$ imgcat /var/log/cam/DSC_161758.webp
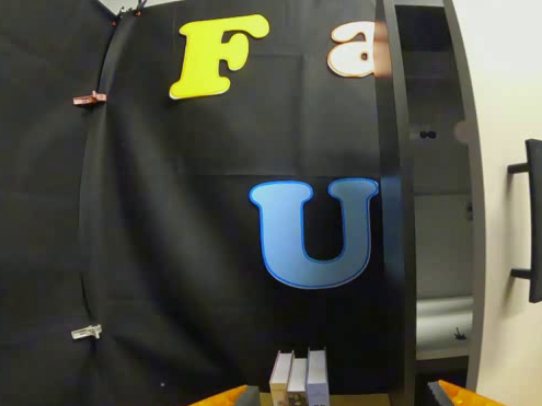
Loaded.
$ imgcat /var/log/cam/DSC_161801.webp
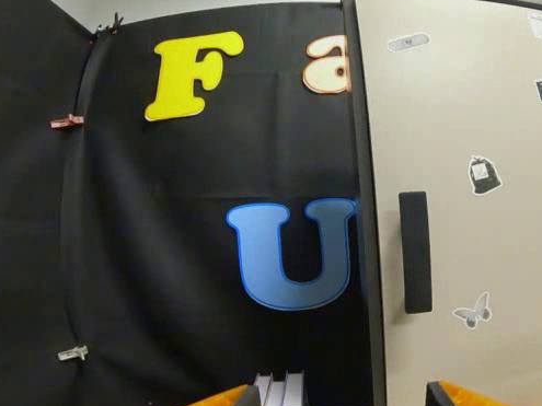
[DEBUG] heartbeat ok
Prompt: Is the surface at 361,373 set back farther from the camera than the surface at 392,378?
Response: yes

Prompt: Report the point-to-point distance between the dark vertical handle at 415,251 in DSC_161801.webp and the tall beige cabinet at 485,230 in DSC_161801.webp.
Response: 3.8 inches

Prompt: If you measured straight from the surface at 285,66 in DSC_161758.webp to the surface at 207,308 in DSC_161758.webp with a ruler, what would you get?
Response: 30.6 inches

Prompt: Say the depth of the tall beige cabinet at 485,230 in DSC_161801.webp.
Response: 13.6 inches

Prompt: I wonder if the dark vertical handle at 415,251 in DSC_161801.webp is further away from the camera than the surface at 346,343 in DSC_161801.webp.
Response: no

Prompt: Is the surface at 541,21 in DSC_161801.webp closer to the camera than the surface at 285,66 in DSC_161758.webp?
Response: yes

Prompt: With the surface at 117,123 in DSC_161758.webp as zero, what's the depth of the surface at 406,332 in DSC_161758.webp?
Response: -22.5 inches

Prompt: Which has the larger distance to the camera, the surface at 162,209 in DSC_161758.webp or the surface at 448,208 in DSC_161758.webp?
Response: the surface at 162,209 in DSC_161758.webp

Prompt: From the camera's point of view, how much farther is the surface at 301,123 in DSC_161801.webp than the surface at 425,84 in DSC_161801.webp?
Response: 20.5 inches

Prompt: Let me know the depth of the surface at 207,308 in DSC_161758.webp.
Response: 35.2 inches

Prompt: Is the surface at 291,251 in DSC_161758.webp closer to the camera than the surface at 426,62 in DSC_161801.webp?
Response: no

